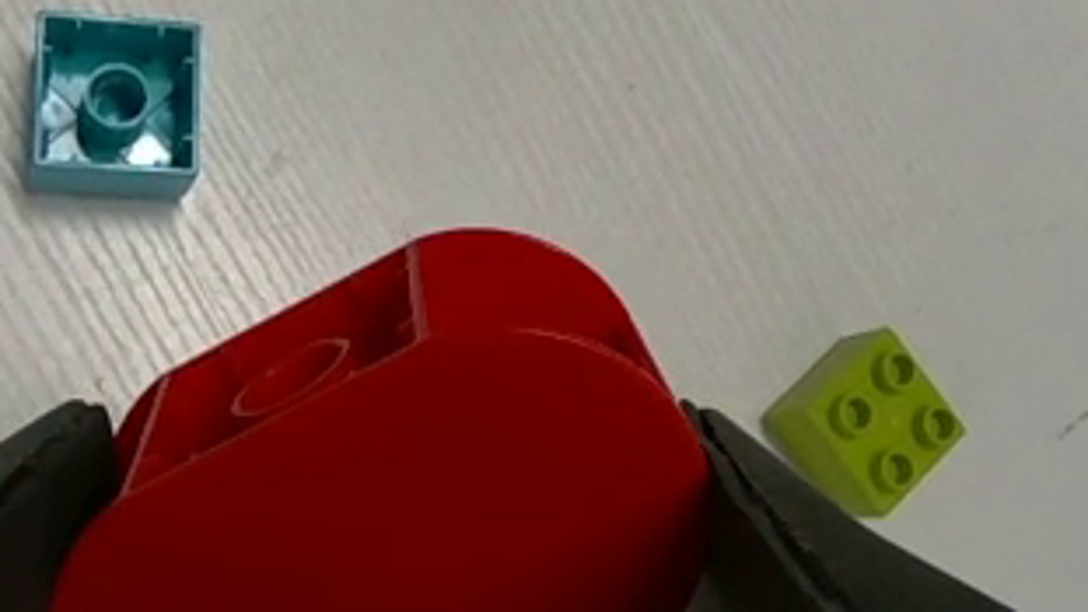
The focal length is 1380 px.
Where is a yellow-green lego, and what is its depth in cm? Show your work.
Pixel: (862, 424)
Edge pixels: (811, 367), (922, 478)
Span in pixels = √((922 - 811)² + (478 - 367)²) = 157 px
Actual span ≈ 3.5 cm
Depth = focal length × actual span / span in pixels = 1380 × 3.5 / 157 = 30.8 cm
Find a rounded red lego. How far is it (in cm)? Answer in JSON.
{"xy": [397, 533], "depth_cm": 12.1}
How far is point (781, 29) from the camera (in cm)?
34.7
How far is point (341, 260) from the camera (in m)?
0.301
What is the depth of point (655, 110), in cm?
33.2
